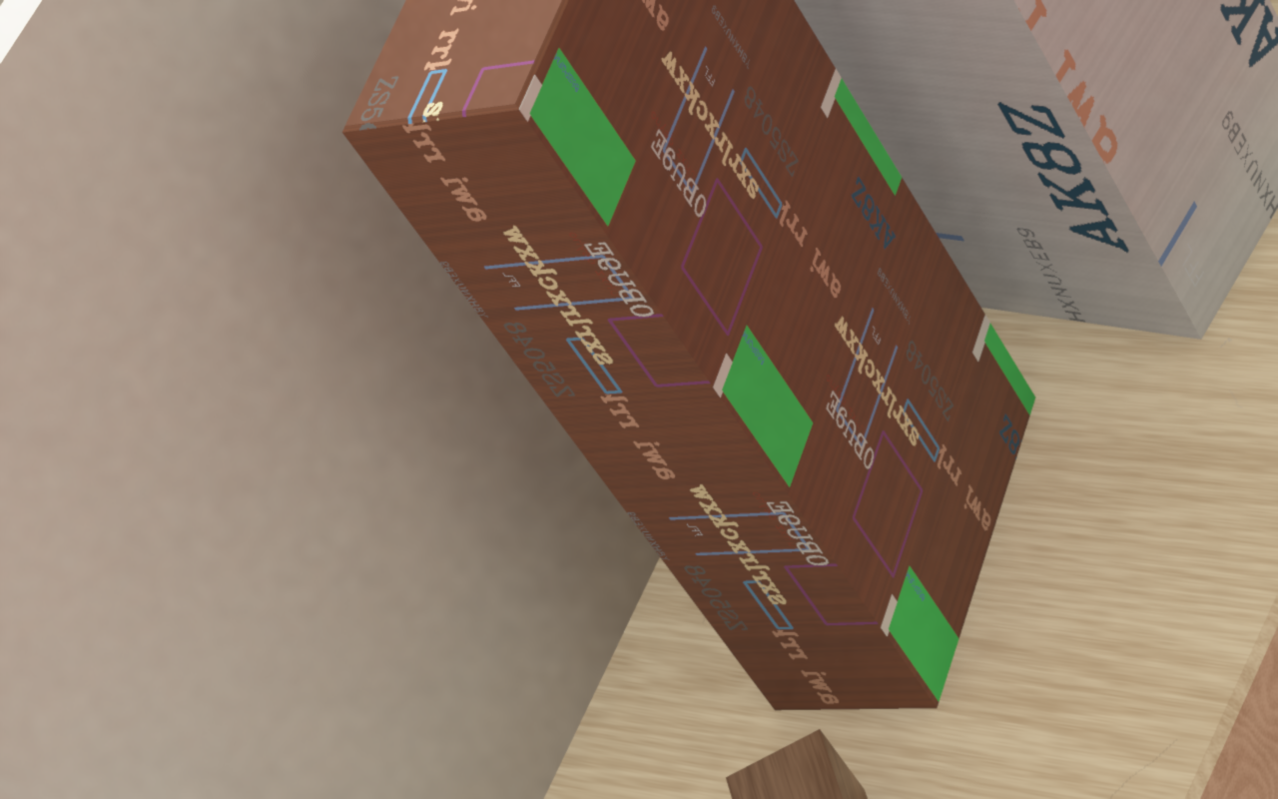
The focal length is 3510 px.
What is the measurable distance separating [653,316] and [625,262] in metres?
0.015

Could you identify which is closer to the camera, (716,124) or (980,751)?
(716,124)

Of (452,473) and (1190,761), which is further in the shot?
(452,473)

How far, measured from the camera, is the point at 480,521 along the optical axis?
753mm

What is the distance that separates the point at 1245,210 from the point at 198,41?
239 millimetres

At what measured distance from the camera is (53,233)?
651mm

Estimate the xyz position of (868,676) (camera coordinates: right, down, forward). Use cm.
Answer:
(4.8, 5.8, 73.2)

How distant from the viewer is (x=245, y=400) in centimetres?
69.3

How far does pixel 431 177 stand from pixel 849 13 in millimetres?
132

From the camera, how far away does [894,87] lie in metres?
0.751

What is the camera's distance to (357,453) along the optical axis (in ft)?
2.363

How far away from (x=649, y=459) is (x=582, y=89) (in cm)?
9.0

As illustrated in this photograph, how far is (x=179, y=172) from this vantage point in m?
0.677

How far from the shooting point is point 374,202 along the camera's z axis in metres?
0.723

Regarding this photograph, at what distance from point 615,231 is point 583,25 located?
0.124 feet

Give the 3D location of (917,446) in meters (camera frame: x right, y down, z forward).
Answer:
(0.058, 0.010, 0.733)

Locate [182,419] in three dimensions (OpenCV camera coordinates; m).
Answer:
(-0.088, 0.004, 0.679)

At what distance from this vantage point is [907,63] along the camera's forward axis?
29.17 inches

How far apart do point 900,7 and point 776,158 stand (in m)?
0.054

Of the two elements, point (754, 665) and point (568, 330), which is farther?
point (754, 665)

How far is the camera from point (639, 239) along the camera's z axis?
64.9cm
